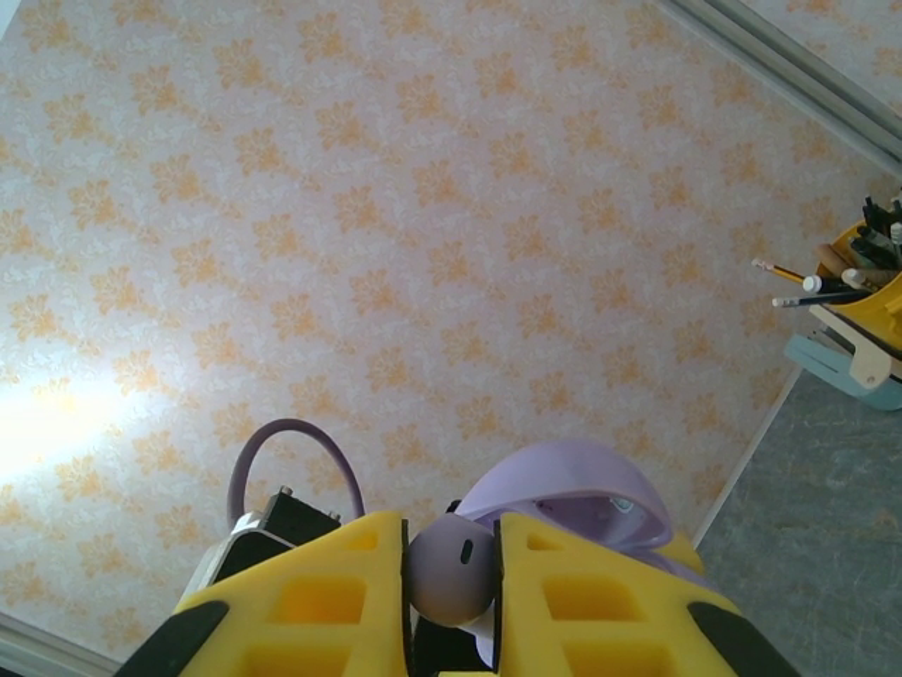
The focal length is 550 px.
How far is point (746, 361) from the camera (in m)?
0.69
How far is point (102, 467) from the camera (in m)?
0.62
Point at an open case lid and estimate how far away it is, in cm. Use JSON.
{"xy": [578, 501], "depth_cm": 9.9}
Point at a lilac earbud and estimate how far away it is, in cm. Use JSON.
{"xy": [451, 563], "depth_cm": 8.6}
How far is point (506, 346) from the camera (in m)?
0.66
